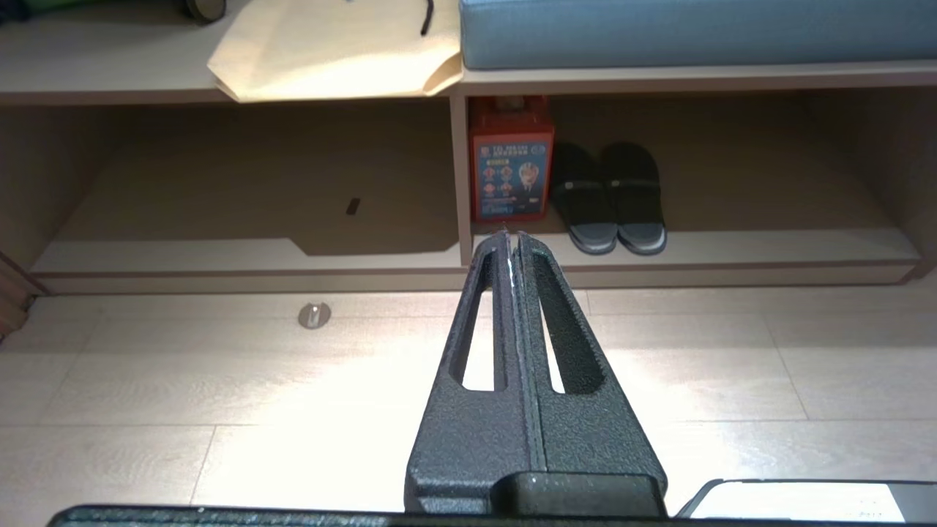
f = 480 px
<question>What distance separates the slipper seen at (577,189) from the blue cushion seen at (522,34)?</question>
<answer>39.9cm</answer>
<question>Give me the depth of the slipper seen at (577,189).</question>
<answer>89.2cm</answer>
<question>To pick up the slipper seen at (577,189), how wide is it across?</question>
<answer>9.6cm</answer>
